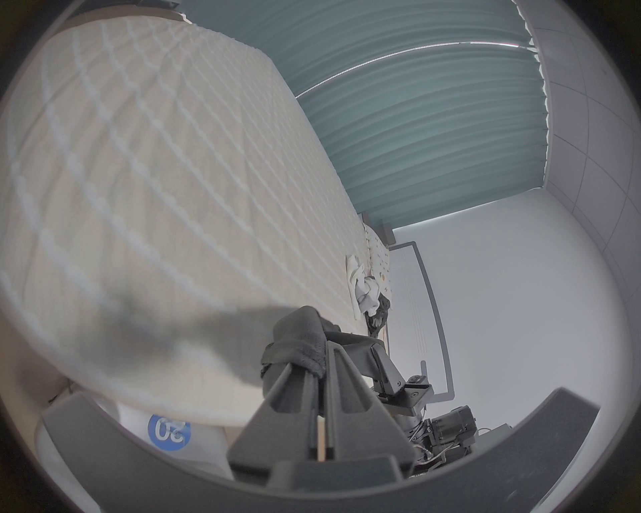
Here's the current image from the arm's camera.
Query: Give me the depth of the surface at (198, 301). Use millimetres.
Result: 198 mm
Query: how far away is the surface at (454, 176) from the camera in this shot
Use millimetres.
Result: 1401 mm
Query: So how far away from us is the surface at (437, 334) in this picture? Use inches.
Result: 41.8 in
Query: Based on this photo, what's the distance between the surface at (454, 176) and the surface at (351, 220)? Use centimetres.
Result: 131.7 cm
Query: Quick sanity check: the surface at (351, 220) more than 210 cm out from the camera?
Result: No
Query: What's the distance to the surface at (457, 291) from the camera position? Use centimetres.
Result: 118.4 cm
